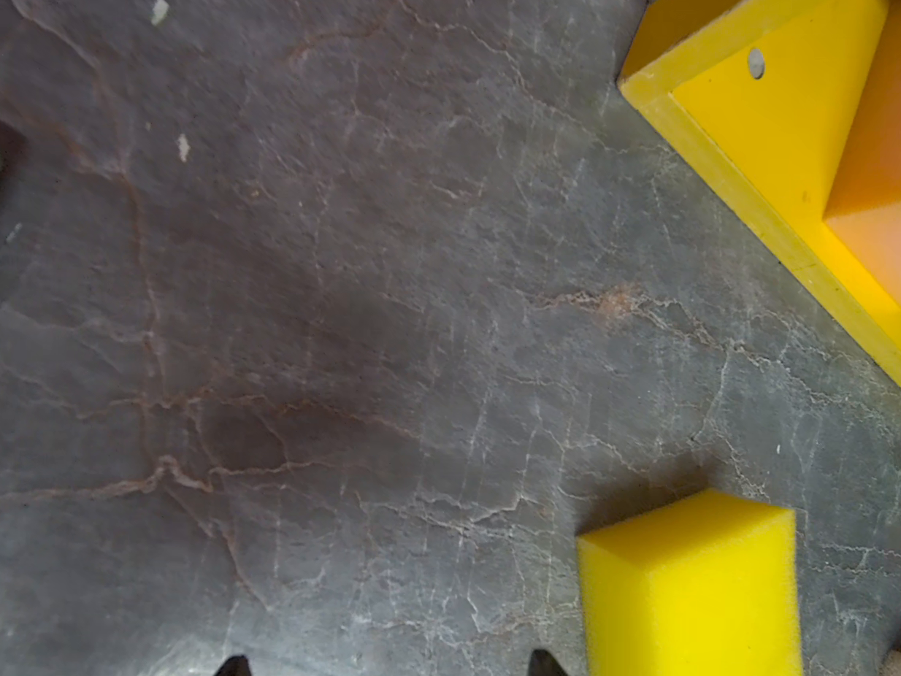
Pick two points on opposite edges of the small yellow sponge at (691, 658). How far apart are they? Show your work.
True size ≈ 7.5 cm
Edges: (588, 665), (800, 652)
Size in the image = √((800 − 588)² + (665 − 652)²) = 212 px
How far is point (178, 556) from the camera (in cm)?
12.2
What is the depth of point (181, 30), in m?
0.12
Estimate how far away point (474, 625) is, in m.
0.16
